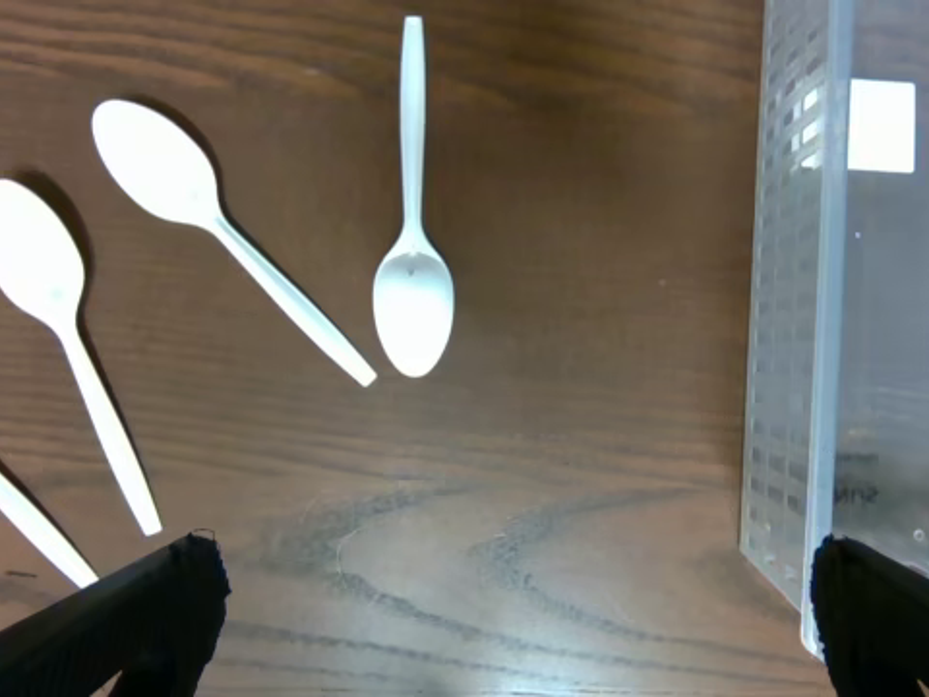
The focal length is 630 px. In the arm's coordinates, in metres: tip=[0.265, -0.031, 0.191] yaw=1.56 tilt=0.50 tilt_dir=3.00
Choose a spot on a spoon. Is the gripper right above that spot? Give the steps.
Spoon: at (151, 155)
Going straight down, the gripper lands at: (478, 437)
Error right in the picture ≈ -0.151 m
Error up in the picture ≈ 0.128 m
Picture right, in the arm's axes = (cos(yaw), sin(yaw)) = (cos(1.56), sin(1.56)) = (0.011, 1.000)
Picture up, in the arm's axes = (-sin(yaw), cos(yaw)) = (-1.000, 0.011)
Move = error right * picture right + error up * picture up = -0.151 * (0.011, 1.000) + 0.128 * (-1.000, 0.011) = (-0.130, -0.150) m
New position = tip + move = (0.265, -0.031) + (-0.130, -0.150) = (0.135, -0.181) m
Length of the move = sqrt((-0.130)^2 + (-0.150)^2) = 0.198 m
Lined up (within 0.02 m)? 0.198 >= 0.02, so no
